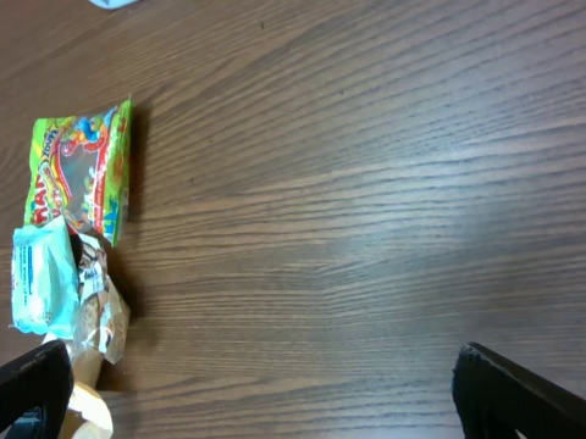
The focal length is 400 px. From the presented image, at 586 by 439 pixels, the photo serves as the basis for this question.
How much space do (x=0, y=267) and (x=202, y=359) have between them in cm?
32.4

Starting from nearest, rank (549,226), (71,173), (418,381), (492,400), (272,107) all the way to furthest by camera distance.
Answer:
(492,400)
(549,226)
(418,381)
(272,107)
(71,173)

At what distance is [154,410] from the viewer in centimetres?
39.3

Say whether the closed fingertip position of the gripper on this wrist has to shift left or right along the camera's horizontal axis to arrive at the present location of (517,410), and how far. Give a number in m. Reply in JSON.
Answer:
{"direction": "right", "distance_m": 0.049}

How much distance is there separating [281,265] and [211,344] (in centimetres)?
10.6

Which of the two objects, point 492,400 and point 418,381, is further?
point 418,381

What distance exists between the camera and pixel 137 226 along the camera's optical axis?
39.5 centimetres

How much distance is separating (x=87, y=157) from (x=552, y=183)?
14.95 inches

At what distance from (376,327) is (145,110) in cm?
29.7

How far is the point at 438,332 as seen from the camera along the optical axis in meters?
0.292

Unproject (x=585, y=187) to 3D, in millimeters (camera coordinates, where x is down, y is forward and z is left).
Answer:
(-20, 259, -181)

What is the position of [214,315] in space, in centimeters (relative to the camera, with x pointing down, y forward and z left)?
(8.9, 36.3, 7.3)

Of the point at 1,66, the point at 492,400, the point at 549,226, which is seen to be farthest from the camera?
the point at 1,66

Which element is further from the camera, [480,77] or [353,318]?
[353,318]

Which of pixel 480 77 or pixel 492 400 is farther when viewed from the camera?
pixel 480 77

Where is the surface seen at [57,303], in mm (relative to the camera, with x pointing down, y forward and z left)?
(88, 397, 248)

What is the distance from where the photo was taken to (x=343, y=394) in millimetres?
318

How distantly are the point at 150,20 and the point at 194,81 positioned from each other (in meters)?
0.088

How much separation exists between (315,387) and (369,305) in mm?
84

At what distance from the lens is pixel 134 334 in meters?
0.399

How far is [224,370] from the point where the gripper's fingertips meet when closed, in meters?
0.290

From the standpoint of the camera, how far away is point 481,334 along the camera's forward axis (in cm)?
28.2

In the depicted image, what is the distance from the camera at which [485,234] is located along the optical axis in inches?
11.03

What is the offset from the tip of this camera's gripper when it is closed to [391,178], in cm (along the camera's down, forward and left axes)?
(-6.5, 20.7, -8.1)

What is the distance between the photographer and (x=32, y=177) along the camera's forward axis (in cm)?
44.0

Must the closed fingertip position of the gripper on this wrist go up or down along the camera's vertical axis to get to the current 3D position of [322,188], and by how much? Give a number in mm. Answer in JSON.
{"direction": "up", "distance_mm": 59}

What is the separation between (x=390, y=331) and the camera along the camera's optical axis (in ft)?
0.999
